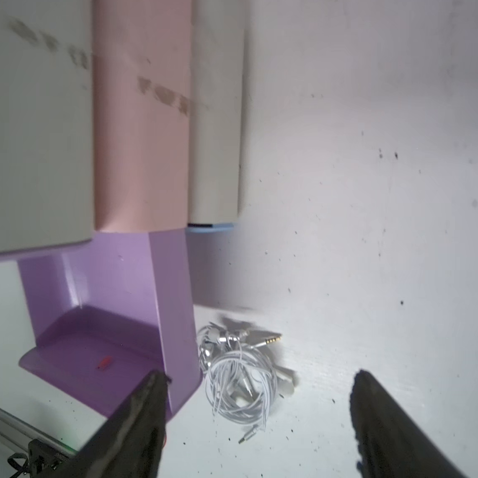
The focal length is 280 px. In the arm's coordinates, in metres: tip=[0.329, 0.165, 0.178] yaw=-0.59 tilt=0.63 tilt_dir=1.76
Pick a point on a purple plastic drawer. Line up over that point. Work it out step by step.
Purple plastic drawer: at (109, 293)
Spot straight below the gripper: (344, 282)
Error right in the picture ≈ -0.222 m
Error up in the picture ≈ -0.023 m
Picture right, in the arm's axes = (cos(yaw), sin(yaw)) = (cos(-0.59), sin(-0.59)) = (0.831, -0.556)
Picture up, in the arm's axes = (-sin(yaw), cos(yaw)) = (0.556, 0.831)
Move = error right × picture right + error up × picture up = -0.222 × (0.831, -0.556) + (-0.023) × (0.556, 0.831) = (-0.197, 0.104) m
Target = tip + move = (0.329, 0.165) + (-0.197, 0.104) = (0.132, 0.269) m
Length of the move = √((-0.197)² + 0.104²) = 0.223 m
Lined up already (within 0.02 m)? 0.223 ≥ 0.02, so no
